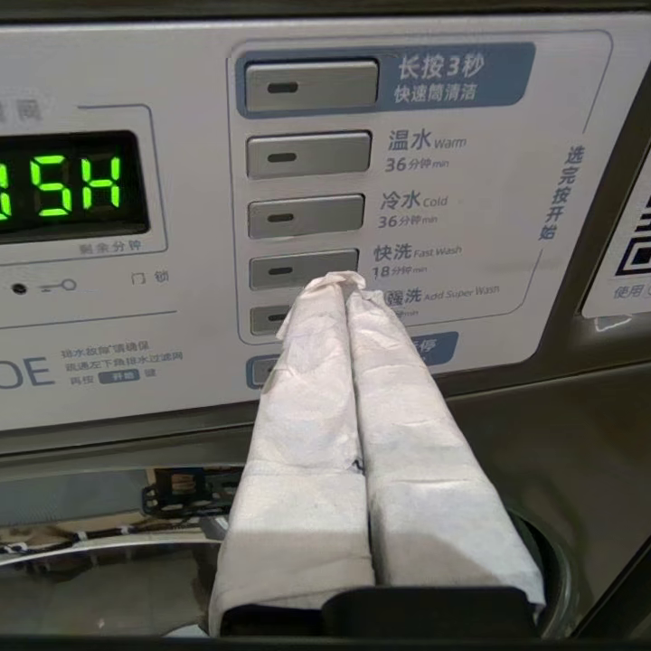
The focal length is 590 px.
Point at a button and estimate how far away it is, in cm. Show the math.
Location: (307, 155)
Edges: (248, 158), (369, 151)
Size in pixels = √((369 - 248)² + (158 - 151)²) = 121 px
True size ≈ 2.6 cm
Distance from the camera = focal length × true size / size in pixels = 590 × 2.6 / 121 = 12.7 cm
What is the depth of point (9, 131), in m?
0.109
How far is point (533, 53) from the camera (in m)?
0.119
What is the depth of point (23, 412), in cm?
16.3
